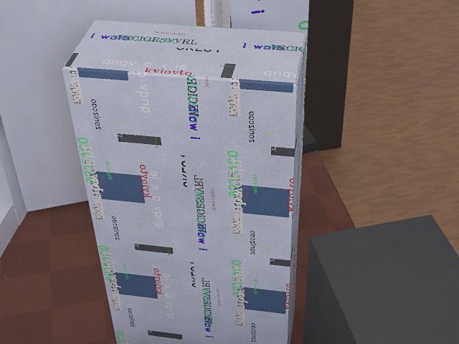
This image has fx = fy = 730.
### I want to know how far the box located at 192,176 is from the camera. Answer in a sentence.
The distance from the camera to the box located at 192,176 is 11.3 inches.

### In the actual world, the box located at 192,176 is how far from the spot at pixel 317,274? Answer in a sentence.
The direct distance between the box located at 192,176 and the spot at pixel 317,274 works out to 2.7 inches.

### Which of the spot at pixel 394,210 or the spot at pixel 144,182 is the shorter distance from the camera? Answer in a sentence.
Of the spot at pixel 394,210 and the spot at pixel 144,182, the camera is closer to the spot at pixel 144,182.

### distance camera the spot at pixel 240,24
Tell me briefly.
The depth of the spot at pixel 240,24 is 13.8 inches.

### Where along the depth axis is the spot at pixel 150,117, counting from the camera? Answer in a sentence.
From the viewpoint of this photo, the spot at pixel 150,117 is 10.7 inches away.

